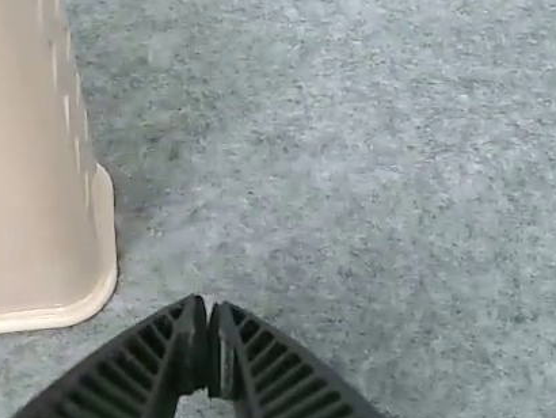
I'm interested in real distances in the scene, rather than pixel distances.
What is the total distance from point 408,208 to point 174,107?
98 mm

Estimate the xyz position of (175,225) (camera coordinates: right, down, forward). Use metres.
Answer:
(-0.036, 0.006, 0.213)

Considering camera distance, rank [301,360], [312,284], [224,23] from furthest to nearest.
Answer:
[224,23]
[312,284]
[301,360]

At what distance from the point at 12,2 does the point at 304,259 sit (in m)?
0.126

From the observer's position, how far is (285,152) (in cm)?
23.2

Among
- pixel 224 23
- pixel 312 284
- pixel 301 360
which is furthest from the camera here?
pixel 224 23

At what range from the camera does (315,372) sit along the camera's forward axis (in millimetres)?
106

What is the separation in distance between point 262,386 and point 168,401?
0.017 metres

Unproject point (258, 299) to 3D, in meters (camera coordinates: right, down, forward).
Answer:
(-0.006, 0.029, 0.200)

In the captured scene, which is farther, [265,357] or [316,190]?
[316,190]

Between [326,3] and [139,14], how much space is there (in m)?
0.083

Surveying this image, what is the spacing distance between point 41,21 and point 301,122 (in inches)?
5.05

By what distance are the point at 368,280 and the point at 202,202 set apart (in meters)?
0.063

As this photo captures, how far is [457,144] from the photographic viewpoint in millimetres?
236

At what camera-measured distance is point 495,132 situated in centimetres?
23.9

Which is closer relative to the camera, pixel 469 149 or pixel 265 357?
pixel 265 357

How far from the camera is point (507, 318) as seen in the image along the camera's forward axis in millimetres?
199

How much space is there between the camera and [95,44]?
0.260 metres

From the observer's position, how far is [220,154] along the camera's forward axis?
231 millimetres

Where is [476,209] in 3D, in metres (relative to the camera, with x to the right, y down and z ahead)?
(0.069, 0.000, 0.221)

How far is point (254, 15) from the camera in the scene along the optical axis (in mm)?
272

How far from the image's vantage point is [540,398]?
18.6 cm
